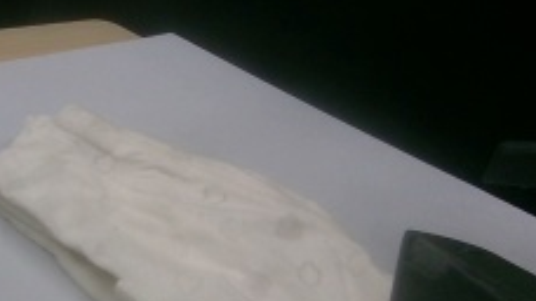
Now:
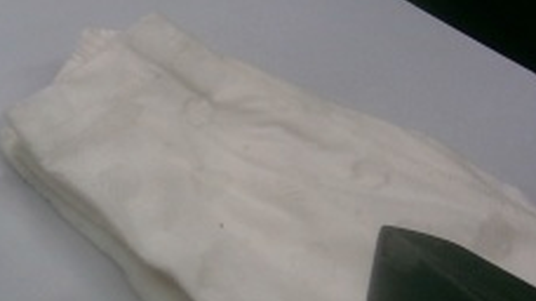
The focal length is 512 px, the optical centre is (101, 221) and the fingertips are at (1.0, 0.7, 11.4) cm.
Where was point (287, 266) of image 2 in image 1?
[156, 248]
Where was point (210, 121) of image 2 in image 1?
[112, 168]
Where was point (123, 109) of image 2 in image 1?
[54, 162]
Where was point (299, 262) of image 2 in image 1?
[165, 245]
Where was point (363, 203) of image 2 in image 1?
[205, 210]
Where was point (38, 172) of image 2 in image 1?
[0, 201]
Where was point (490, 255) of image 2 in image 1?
[287, 238]
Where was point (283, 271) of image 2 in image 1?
[151, 249]
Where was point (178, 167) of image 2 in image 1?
[90, 196]
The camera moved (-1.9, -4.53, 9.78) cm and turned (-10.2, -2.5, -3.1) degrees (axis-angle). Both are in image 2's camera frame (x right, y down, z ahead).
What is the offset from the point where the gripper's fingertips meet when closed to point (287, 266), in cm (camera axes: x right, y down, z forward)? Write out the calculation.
Same point in image 1: (156, 248)
Lens distortion: small
Without the rotation = (156, 248) rotated by (10.2, 2.5, 3.1) degrees = (180, 160)
Parallax in x = 180 - 287 = -107 px
Pixels from centre = 180 - 101 = 79 px
Depth = (focal length * move right - pixels from centre * move ahead) / parallax = (512 * (-1.9) - 79 * 9.78) / (-107) = (-972.8 - 772.62) / (-107) = -1745.42 / (-107) = 16.3 cm
Right of the camera = (x - centre x) * depth / focal length = (287 - 101) * 16.3 / 512 = 5.9 cm
Down from the camera = (y - centre y) * depth / focal length = (266 - 221) * 16.3 / 512 = 1.4 cm
Offset = (right, down, depth) - fingertips = (5.9, 1.4, 16.3) - (1.0, 0.7, 11.4) = (4.9, 0.7, 4.9) cm
Would the fingertips close on that exact spot? no
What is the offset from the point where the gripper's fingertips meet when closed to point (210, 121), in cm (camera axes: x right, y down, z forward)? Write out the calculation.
Same point in image 1: (112, 168)
Lens distortion: small
Without the rotation = (112, 168) rotated by (10.2, 2.5, 3.1) degrees = (141, 74)
Parallax in x = 141 - 210 = -69 px
Pixels from centre = 141 - 101 = 40 px
Depth = (focal length * move right - pixels from centre * move ahead) / parallax = (512 * (-1.9) - 40 * 9.78) / (-69) = (-972.8 - 391.2) / (-69) = -1364 / (-69) = 19.8 cm
Right of the camera = (x - centre x) * depth / focal length = (210 - 101) * 19.8 / 512 = 4.2 cm
Down from the camera = (y - centre y) * depth / focal length = (121 - 221) * 19.8 / 512 = -3.9 cm
Offset = (right, down, depth) - fingertips = (4.2, -3.9, 19.8) - (1.0, 0.7, 11.4) = (3.2, -4.6, 8.4) cm
Would the fingertips close on that exact spot? no
